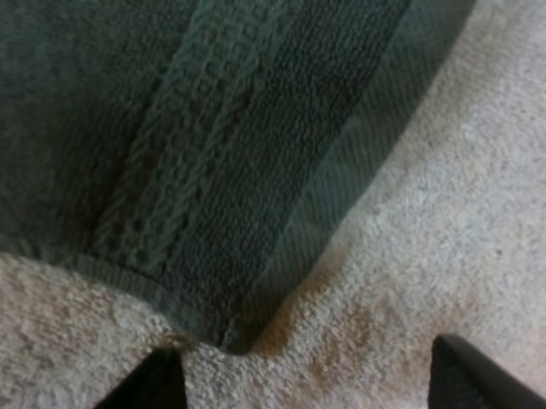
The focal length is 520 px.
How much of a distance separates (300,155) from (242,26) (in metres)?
0.038

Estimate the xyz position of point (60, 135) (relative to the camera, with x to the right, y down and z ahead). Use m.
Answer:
(-0.060, -0.021, 0.141)

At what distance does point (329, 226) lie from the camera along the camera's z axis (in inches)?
6.05

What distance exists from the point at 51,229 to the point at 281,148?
0.067 metres

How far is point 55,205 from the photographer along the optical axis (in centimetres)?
14.3

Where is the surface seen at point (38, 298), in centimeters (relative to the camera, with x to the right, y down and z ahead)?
(-6.9, 2.4, 14.8)

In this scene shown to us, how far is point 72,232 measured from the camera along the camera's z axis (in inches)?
5.71

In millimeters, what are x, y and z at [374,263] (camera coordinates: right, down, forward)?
(27, 15, 158)

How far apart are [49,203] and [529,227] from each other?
0.456 ft

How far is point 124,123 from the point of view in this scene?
0.143 m

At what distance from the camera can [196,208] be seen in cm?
14.7

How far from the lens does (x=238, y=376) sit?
0.516 ft

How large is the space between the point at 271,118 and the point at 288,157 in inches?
0.47

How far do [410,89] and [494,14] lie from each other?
3.2 cm

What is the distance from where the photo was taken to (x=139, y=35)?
140mm

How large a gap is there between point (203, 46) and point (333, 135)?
0.142ft

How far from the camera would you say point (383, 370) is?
0.533 feet

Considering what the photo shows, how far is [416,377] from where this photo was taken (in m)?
0.163
